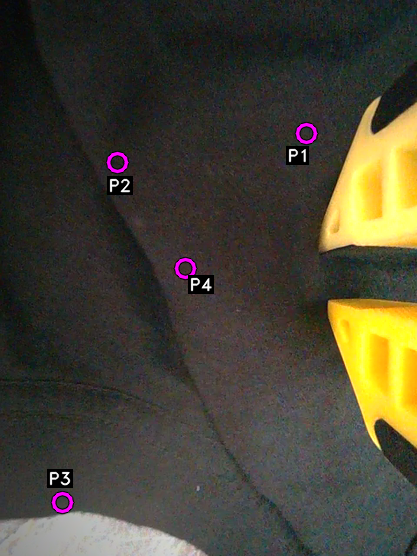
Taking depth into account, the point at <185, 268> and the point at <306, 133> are 50 mm apart.
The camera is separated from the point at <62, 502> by 97 mm.
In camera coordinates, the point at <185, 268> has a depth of 95 mm.
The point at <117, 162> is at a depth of 88 mm.
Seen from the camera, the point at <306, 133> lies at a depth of 93 mm.
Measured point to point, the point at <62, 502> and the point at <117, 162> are 96 mm apart.
